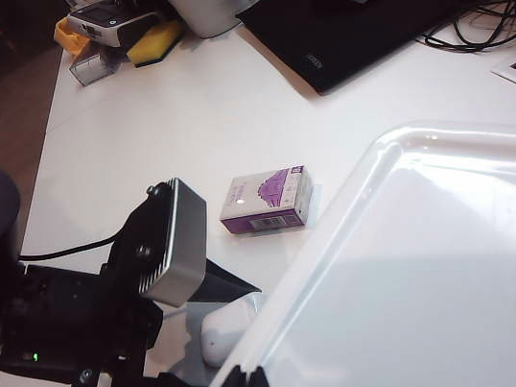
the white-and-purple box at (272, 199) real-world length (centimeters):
8
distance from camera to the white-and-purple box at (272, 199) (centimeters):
38
